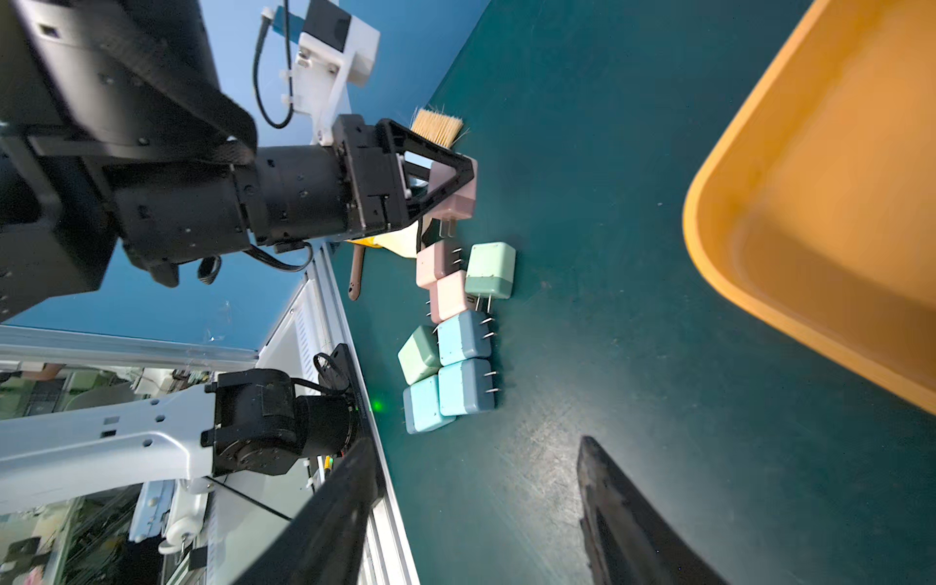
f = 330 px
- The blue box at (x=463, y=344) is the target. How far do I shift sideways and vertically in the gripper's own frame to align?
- Left by 10 mm, down by 95 mm.
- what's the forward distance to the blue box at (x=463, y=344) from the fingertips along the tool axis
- 181 mm.
